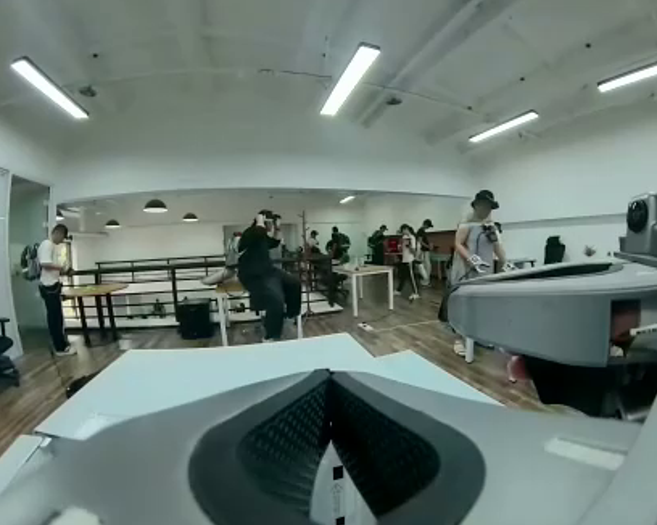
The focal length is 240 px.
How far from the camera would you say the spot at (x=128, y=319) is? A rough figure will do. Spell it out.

three hundred twenty-eight centimetres

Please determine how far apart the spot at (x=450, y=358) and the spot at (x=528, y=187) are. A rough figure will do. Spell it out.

four hundred three centimetres

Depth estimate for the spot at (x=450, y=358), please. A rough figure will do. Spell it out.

two hundred nineteen centimetres

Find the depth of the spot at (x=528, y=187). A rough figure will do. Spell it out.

three hundred eighty-five centimetres

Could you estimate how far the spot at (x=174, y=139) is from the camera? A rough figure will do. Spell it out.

three hundred twenty-three centimetres

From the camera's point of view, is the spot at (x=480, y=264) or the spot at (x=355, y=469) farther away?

the spot at (x=480, y=264)

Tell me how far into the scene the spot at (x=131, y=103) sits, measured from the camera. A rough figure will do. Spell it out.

two hundred eighty-four centimetres

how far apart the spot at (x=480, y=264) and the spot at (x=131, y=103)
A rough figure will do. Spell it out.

five hundred thirty-seven centimetres

